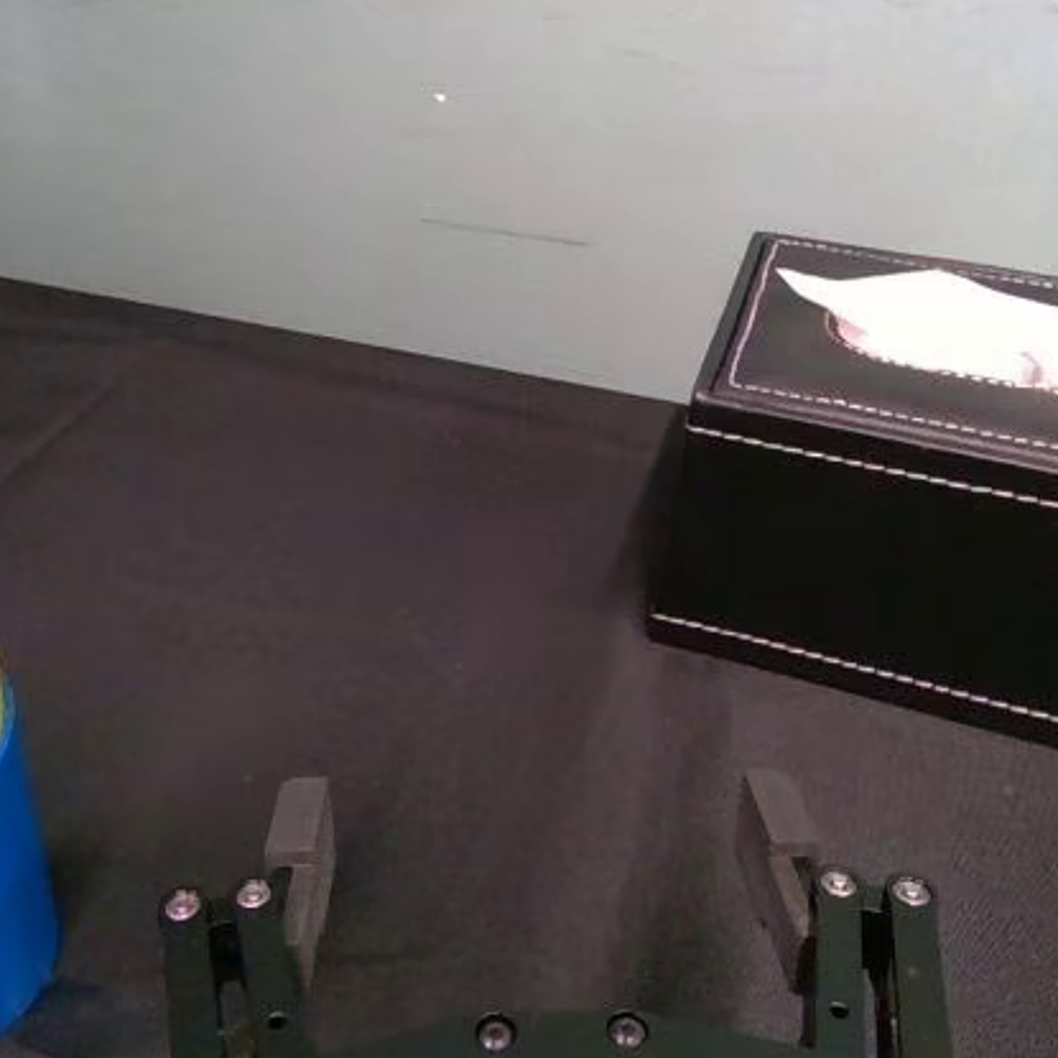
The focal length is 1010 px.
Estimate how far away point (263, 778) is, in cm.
28.8
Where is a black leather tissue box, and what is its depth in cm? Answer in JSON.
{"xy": [1036, 564], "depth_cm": 26.8}
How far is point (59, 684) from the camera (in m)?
0.314
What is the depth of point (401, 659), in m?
0.326
